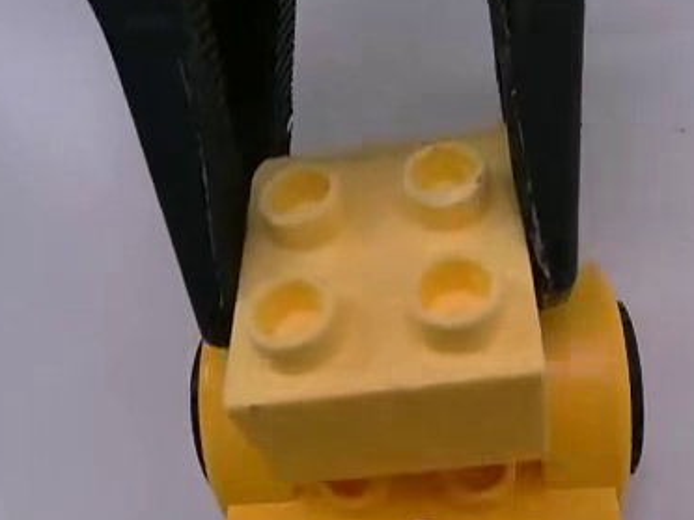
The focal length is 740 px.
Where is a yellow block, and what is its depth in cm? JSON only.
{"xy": [387, 342], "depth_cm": 7.7}
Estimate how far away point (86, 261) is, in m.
0.15
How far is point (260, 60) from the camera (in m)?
0.10
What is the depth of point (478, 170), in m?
0.08
